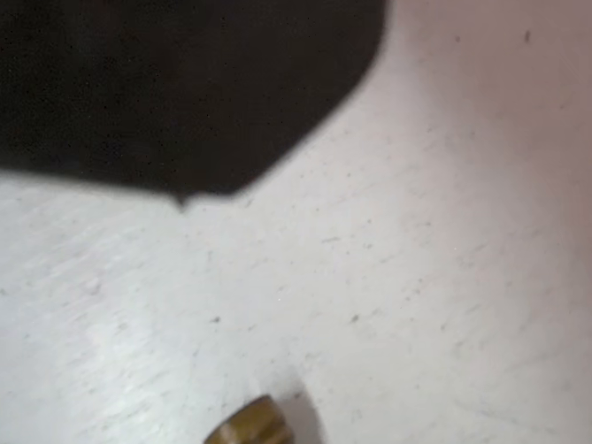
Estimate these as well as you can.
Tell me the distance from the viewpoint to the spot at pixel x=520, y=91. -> 111 millimetres.
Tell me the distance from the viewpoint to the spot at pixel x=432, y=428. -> 100 millimetres.
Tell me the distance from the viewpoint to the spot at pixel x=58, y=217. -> 122 millimetres.
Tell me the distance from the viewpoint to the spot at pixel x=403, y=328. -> 105 millimetres.
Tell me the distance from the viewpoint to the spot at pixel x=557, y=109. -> 109 millimetres.
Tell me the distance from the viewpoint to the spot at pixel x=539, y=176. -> 107 millimetres.
